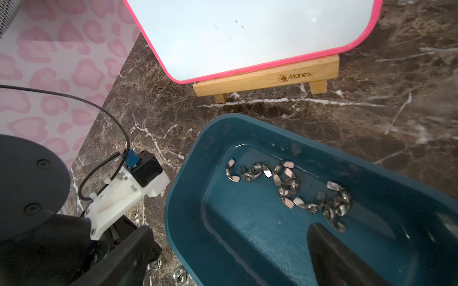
Should the hand be moved left or right to match up with the wing nuts seen at (287, 188)?
A: left
B: right
=> B
Determine if the end effector, advanced 0.2 m along its pointing direction, would still be short of the wing nuts seen at (287, 188).
A: No
B: Yes
=> A
